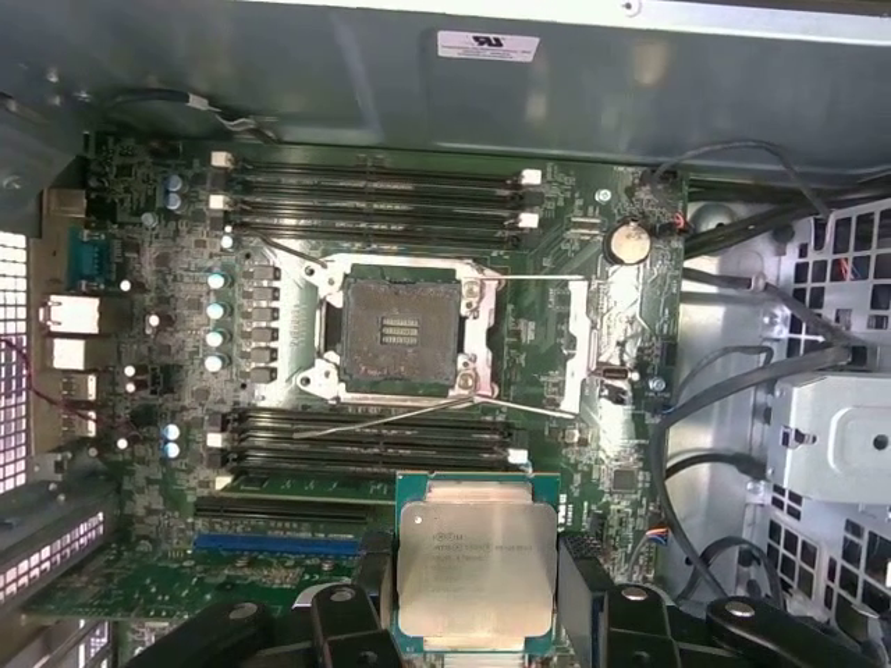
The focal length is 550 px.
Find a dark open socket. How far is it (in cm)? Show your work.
Position in the image: (400, 333)
Edges: (342, 329), (458, 334)
Apparent size = √((458 − 342)² + (334 − 329)²) = 116 px
Real size ≈ 5.9 cm
Depth = focal length × real size ÷ apparent size = 550 × 5.9 ÷ 116 = 28.0 cm
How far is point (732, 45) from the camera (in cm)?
15.1
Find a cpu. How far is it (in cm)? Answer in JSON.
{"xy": [474, 565], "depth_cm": 14.5}
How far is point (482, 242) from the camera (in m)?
0.280
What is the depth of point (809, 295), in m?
0.280
